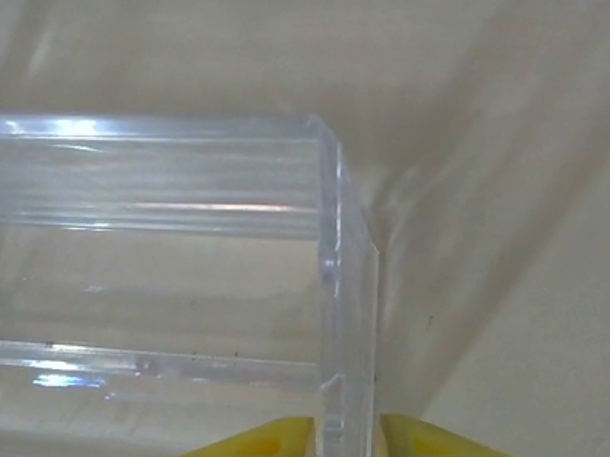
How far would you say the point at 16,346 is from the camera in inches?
5.76

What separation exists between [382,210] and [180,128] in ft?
0.151

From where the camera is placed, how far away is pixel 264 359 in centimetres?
13.6

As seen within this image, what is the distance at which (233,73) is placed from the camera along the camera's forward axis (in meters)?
0.129

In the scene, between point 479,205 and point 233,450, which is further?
point 479,205

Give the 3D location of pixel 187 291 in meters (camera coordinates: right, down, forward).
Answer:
(-0.026, 0.014, 0.137)

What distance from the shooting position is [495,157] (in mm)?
122

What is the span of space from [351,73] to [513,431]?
0.276 feet

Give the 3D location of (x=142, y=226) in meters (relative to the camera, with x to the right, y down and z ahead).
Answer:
(-0.036, 0.000, 0.137)

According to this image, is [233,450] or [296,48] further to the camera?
[296,48]

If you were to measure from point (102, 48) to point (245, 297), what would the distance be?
0.062 meters

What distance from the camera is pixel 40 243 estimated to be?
142 millimetres

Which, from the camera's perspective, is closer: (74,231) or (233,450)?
(233,450)

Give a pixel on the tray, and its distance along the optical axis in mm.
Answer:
(128, 179), 134 mm

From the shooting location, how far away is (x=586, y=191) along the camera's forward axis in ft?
0.392

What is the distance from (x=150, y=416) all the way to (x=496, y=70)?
0.109m

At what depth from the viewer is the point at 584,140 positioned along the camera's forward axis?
118mm

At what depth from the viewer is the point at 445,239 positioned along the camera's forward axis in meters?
0.126
